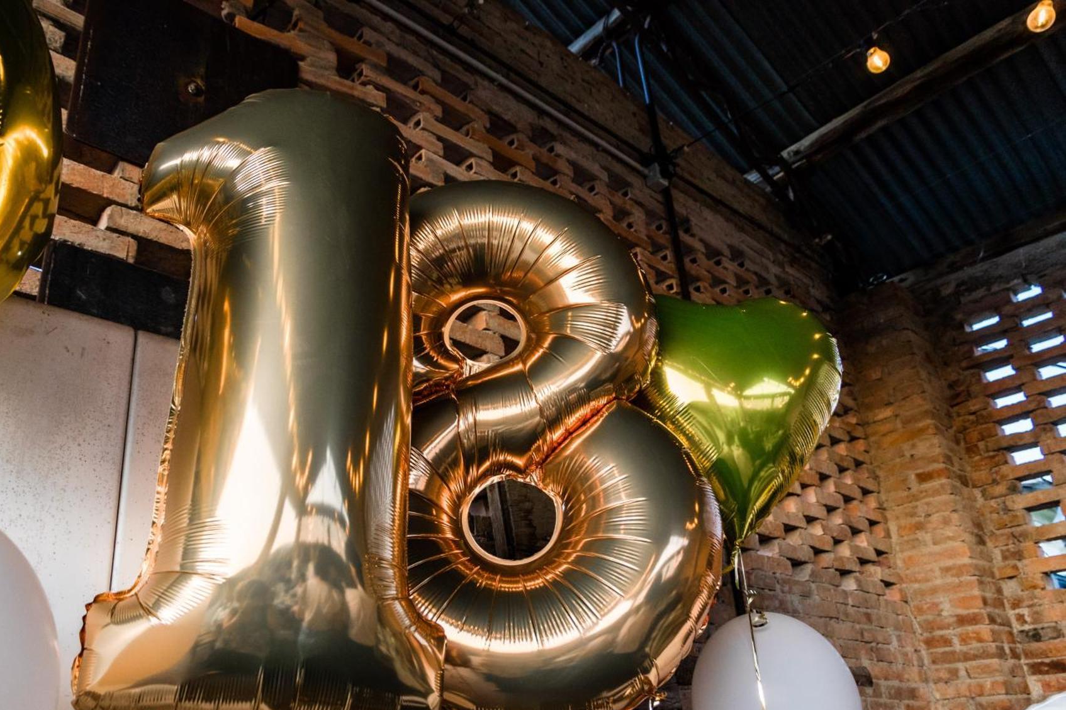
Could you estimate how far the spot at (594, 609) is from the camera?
about 144 cm
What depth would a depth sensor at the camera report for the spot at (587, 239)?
about 163 cm
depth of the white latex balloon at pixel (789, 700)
about 183 cm
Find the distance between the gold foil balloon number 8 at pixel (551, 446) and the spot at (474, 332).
about 76 cm
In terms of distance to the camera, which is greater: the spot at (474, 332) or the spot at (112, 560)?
the spot at (474, 332)
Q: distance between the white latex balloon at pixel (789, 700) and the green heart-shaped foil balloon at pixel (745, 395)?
about 55 cm
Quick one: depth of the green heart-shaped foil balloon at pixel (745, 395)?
about 172 cm
